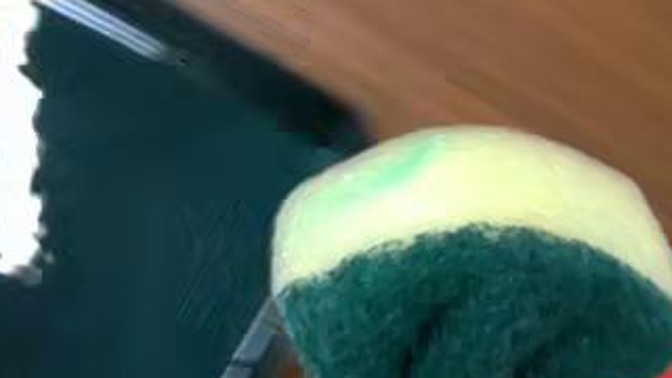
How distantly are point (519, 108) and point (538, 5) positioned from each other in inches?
2.23

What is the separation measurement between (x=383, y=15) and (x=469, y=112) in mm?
59

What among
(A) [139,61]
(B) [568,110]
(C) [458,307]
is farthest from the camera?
(B) [568,110]

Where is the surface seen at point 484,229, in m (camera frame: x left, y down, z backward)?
(-0.015, 0.004, -0.066)

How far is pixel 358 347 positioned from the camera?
0.074 meters

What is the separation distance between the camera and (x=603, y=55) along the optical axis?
32.6 centimetres

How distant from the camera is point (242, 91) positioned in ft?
0.956

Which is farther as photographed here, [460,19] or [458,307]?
[460,19]

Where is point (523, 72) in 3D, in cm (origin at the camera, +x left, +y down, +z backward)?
(-9.0, -5.6, -31.6)

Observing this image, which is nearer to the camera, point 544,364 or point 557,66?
point 544,364

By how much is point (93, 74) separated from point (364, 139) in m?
0.110

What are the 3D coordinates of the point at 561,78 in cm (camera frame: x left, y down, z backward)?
(-11.0, -5.4, -31.9)

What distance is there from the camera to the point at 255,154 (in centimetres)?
28.6

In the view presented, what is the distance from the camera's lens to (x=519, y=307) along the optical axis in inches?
2.76

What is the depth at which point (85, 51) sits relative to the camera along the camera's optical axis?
11.23 inches

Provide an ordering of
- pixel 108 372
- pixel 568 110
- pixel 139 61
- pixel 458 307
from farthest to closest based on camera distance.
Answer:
pixel 568 110
pixel 139 61
pixel 108 372
pixel 458 307

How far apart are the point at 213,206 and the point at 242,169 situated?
19 mm

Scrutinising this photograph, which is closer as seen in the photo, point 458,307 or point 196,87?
point 458,307

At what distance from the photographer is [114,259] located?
27.1 cm

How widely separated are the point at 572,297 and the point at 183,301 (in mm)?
217

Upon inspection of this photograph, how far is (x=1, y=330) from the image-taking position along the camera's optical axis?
0.853 feet

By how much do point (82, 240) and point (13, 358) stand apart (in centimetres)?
4.6

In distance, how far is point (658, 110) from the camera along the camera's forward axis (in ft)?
1.064
